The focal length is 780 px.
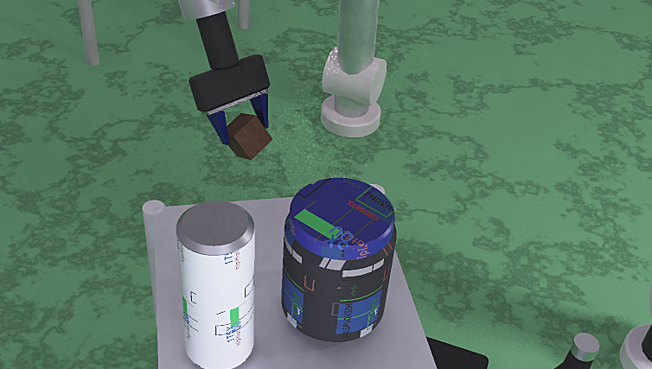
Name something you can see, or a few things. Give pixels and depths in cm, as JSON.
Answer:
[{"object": "can", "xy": [217, 283], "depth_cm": 53.1}, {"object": "cube", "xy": [247, 136], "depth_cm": 112.0}, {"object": "jar", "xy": [337, 258], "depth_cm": 56.4}]

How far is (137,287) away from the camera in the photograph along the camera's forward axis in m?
1.270

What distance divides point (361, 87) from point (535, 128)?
410mm

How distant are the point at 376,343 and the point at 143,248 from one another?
792 mm

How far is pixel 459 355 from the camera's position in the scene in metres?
1.198

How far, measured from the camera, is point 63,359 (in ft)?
3.791

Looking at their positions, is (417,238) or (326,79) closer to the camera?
(417,238)

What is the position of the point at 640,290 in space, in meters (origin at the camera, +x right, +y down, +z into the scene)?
(0.533, 0.180, 1.338)

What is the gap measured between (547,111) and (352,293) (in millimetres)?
1263

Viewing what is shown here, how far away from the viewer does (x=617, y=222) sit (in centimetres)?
146.7

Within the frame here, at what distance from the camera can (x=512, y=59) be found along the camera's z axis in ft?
6.219

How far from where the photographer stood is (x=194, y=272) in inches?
20.75

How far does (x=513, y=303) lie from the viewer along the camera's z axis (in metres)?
1.296

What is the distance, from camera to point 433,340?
3.995ft

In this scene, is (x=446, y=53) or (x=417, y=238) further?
(x=446, y=53)

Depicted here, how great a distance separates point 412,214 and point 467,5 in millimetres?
865

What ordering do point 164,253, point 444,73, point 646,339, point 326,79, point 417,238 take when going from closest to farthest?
1. point 164,253
2. point 646,339
3. point 417,238
4. point 326,79
5. point 444,73

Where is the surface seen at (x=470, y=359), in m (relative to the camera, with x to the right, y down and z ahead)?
(0.219, 0.266, 1.193)
